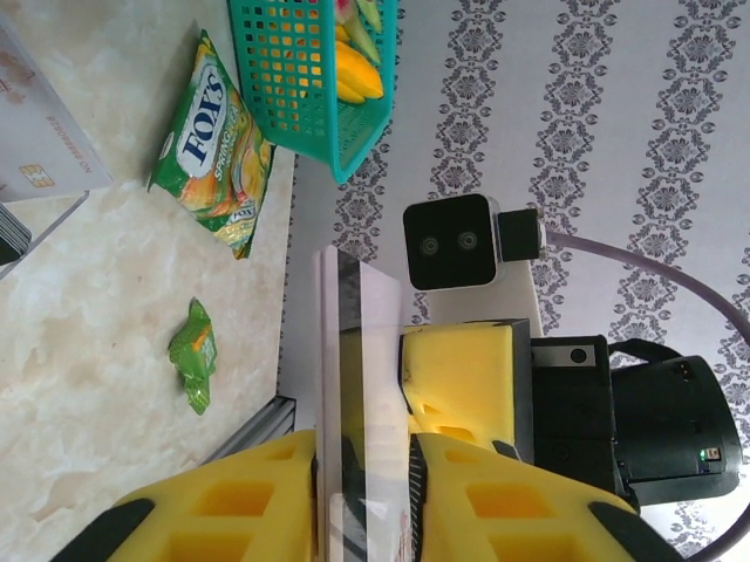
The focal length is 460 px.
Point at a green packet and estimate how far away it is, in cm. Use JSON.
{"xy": [193, 344], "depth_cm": 39.5}
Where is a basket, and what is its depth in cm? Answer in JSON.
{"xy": [285, 38], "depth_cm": 38.8}
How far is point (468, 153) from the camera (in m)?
0.634
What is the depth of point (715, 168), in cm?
56.7
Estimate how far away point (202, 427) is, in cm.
46.6
